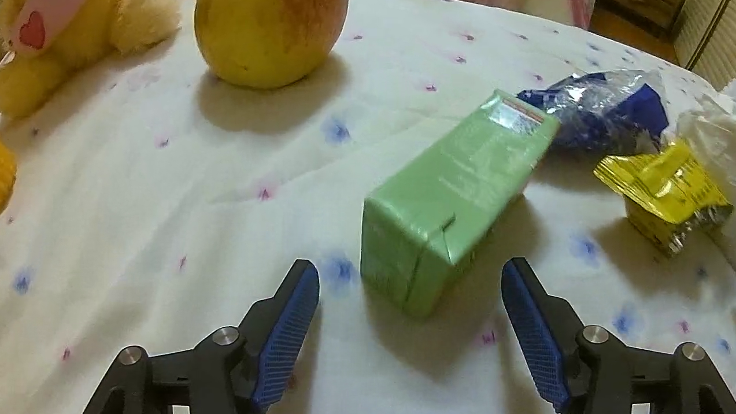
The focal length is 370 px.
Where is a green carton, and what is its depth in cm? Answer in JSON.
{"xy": [428, 217], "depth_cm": 10.8}
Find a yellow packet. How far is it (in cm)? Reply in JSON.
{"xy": [672, 196], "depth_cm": 14.5}
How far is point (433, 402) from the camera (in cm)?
11.2
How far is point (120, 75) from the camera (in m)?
0.215
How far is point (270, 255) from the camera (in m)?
0.144
